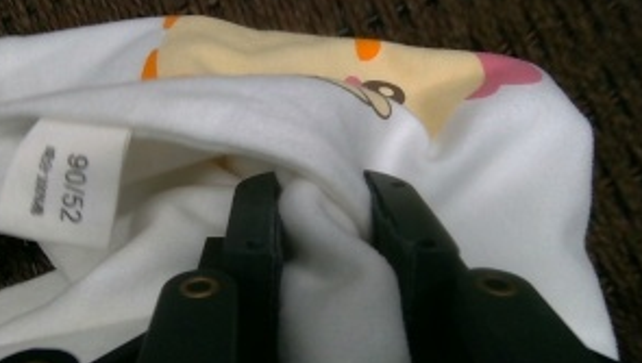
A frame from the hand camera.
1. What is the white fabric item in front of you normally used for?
Wearing as clothing
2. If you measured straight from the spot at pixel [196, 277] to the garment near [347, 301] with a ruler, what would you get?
approx. 26 mm
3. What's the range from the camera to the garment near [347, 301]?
approx. 80 mm
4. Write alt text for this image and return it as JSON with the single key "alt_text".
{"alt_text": "Two dark gripper jaws on either side of a fold in a white garment with a cartoon print, lying on a dark brown surface."}
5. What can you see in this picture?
A white garment with a printed cartoon character lies on a dark brown textured surface, with a fold of it between my two dark gripper jaws.
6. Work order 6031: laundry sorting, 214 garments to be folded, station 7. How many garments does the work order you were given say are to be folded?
The work order says 214 garments are to be folded.
